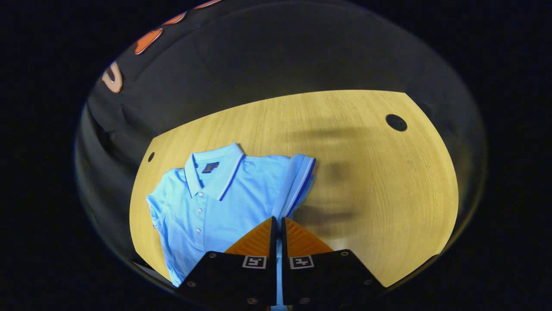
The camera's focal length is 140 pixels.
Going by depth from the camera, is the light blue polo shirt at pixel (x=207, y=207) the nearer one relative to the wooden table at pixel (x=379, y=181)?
No
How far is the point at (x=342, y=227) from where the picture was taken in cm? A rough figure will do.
15 centimeters
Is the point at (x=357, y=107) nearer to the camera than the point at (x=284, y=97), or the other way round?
The point at (x=357, y=107)
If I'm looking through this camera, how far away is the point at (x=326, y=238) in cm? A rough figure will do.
15 centimeters
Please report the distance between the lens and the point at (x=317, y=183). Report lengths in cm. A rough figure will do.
19 centimeters
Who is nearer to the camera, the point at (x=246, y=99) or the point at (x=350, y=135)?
The point at (x=350, y=135)
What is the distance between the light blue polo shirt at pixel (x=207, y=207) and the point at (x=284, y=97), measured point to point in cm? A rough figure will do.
33 centimeters
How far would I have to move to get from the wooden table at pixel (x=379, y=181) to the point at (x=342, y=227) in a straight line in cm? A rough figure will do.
9 centimeters
